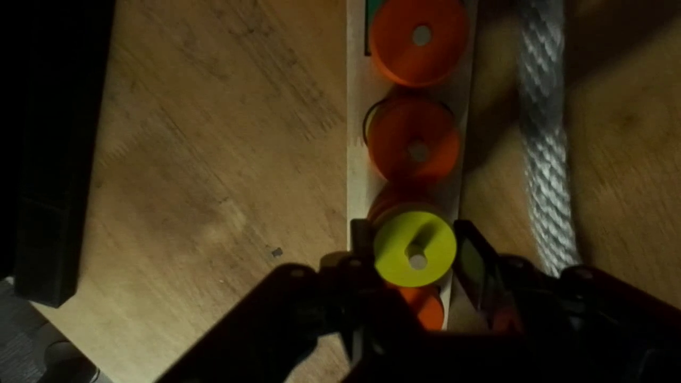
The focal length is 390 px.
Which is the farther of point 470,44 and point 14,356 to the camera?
point 14,356

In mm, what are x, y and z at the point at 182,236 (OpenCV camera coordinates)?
(-88, 24, 215)

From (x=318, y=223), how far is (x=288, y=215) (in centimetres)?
1.7

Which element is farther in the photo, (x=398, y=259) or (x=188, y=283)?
(x=188, y=283)

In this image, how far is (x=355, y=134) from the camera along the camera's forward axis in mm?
184

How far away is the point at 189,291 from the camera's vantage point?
0.226 m

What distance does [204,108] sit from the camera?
19.1 cm

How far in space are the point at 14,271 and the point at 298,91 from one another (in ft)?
0.606

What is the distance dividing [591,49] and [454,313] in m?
0.148

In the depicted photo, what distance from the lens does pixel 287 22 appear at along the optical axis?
0.176m

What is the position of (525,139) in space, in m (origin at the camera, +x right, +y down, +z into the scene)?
(0.083, -0.025, 0.178)

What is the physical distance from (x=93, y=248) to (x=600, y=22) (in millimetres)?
278

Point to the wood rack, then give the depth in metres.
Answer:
[358, 175], 0.190 metres

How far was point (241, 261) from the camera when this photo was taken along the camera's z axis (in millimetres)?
218

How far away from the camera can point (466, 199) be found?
19.9cm

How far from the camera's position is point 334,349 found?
0.234 m

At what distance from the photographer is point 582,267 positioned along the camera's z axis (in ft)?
0.399
